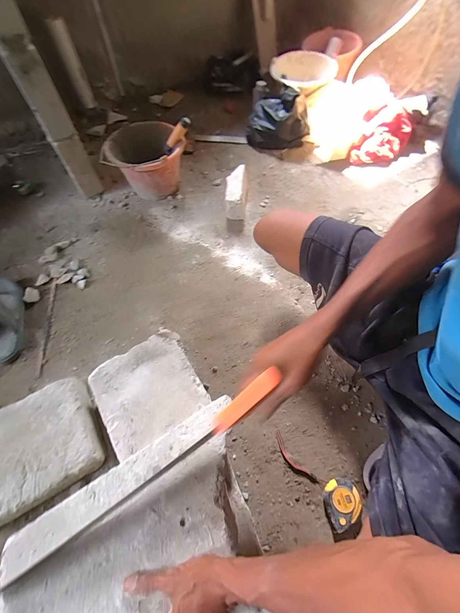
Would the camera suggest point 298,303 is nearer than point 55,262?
Yes

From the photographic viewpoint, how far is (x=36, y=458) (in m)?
0.534

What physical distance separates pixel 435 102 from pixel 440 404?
4.259 ft

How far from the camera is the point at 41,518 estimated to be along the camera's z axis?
1.385 ft

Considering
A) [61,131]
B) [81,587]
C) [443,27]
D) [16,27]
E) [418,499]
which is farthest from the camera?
[443,27]

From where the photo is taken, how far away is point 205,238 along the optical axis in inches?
34.99

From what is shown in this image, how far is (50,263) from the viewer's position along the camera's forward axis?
868mm

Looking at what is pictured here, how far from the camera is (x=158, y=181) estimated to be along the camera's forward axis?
91.8 cm

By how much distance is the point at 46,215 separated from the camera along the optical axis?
981 mm

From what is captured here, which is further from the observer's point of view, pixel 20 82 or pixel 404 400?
pixel 20 82

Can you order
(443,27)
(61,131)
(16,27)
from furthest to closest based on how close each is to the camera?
(443,27)
(61,131)
(16,27)

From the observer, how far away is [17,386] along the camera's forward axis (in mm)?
685

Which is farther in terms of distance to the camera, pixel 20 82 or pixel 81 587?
pixel 20 82

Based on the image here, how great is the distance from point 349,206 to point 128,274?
774mm

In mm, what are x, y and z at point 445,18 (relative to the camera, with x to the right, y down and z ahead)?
(780, -1043, 975)

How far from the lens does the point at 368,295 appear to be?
0.352 m

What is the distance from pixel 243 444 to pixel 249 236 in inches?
23.98

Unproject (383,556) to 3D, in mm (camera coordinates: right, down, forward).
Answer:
(119, 193, 214)

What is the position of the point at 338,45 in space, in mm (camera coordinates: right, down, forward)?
(501, -1208, 1252)

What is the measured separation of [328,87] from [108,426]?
1.395m

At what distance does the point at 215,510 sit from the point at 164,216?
2.772 feet

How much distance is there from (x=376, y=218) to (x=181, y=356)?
776 mm

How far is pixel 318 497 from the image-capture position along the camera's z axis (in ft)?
1.785
